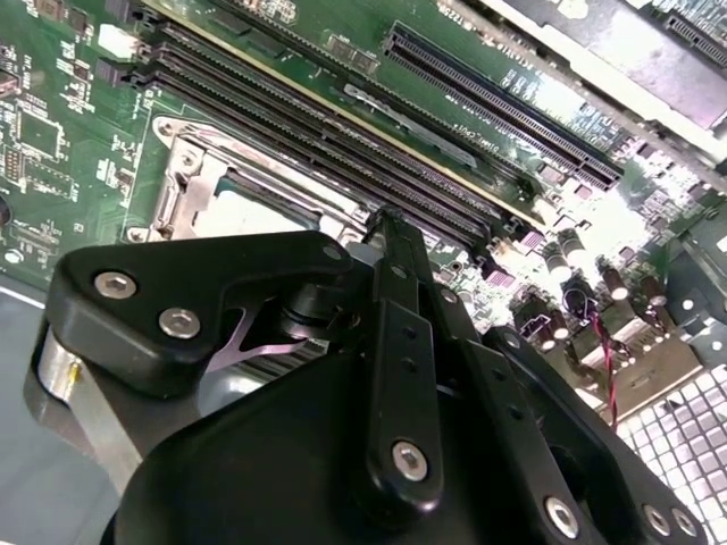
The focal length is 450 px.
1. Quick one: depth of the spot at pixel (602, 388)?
19.3 centimetres
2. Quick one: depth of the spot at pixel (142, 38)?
13.9 centimetres
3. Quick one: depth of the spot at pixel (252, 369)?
24.3 centimetres
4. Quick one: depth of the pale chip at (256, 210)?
17.6 centimetres
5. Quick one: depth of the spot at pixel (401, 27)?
13.8 centimetres
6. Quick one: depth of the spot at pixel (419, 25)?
13.8 centimetres
